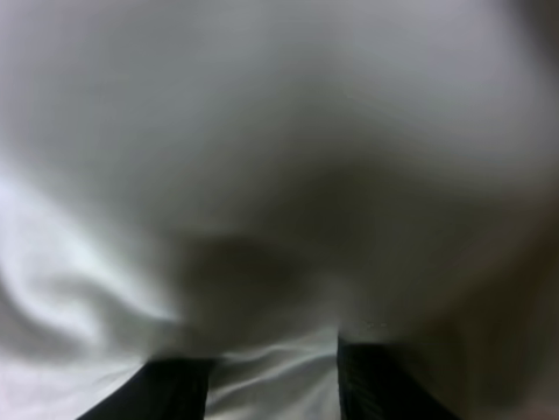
Give me the depth of pixel (x=333, y=212). about 8.5 cm
Pixel (x=34, y=69) — depth? about 8.2 cm
please estimate depth for pixel (x=103, y=323) about 9.4 cm
Tell me how far into the scene pixel (x=423, y=208) sits, measured from the camera. about 8.3 cm
what depth is pixel (x=489, y=177) at about 7.9 cm
please estimate depth for pixel (x=556, y=190) about 7.7 cm
